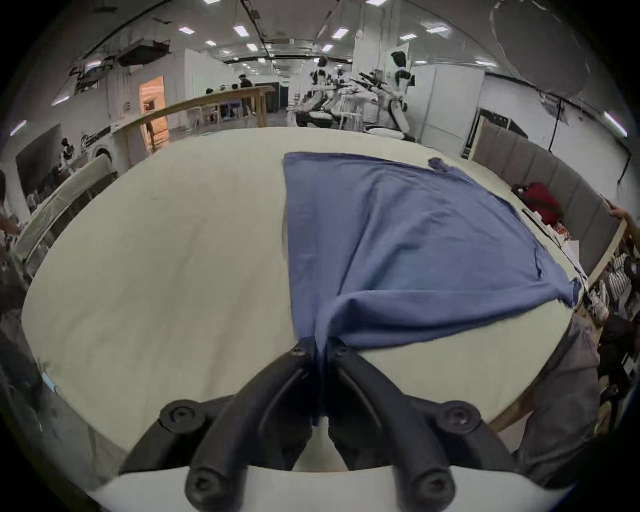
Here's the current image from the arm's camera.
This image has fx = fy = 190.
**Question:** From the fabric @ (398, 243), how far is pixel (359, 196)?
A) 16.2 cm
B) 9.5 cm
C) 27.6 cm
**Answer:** B

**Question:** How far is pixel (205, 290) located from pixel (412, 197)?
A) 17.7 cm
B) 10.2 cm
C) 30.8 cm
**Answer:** C

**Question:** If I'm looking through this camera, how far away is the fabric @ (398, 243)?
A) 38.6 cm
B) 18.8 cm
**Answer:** B

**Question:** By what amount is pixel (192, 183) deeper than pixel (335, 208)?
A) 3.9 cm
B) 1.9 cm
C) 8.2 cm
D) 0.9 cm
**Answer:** C

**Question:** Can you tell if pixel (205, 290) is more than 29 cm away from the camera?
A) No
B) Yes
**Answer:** A

